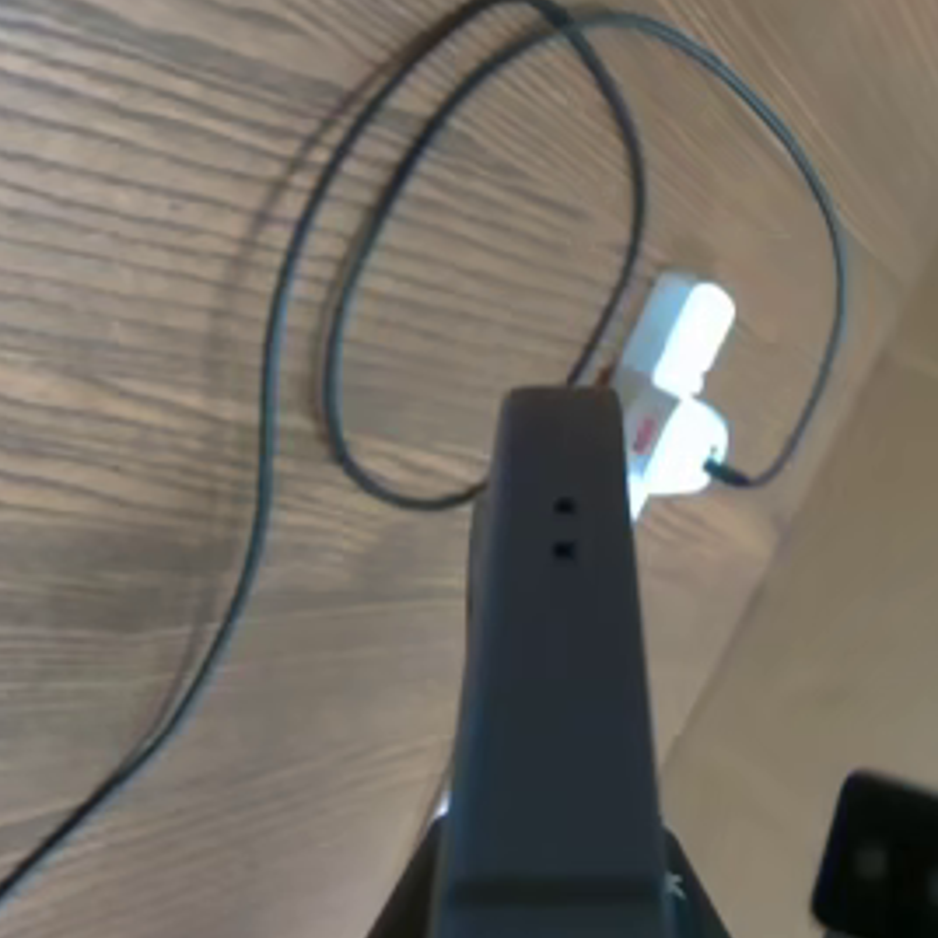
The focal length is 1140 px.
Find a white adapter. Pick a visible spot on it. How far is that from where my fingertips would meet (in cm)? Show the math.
Where the fingertips would meet: at (558, 873), depth ≈ 9.5 cm
White adapter: at (673, 428), depth ≈ 56.6 cm
Ahead = object depth − fingertip depth = 56.6 − 9.5 = 47.1 cm
Right of the fingertips ≈ 5.2 cm
Down from the fingertips ≈ -5.5 cm
Total distance = √(ahead² + right² + down²) = √(47.1² + 5.2² + (-5.5)²) = 47.7 cm
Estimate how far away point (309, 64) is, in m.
0.353
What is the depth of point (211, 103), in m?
0.332
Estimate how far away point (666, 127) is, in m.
0.530
